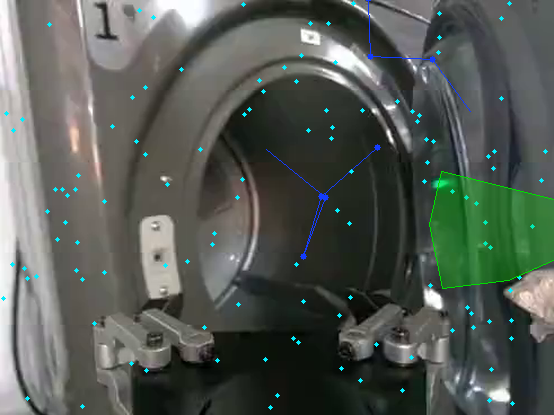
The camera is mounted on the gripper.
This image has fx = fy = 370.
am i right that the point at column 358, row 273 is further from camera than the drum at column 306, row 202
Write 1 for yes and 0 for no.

0

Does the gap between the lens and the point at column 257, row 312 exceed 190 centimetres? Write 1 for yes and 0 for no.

0

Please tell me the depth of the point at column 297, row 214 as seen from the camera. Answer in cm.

91.5

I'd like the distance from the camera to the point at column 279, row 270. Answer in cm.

92.9

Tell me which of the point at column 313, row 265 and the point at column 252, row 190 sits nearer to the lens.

point at column 313, row 265

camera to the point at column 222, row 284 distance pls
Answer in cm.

96.5

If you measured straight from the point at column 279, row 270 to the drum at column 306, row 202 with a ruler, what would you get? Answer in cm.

18.4

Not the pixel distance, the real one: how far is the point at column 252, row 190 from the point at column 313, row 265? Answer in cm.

27.2

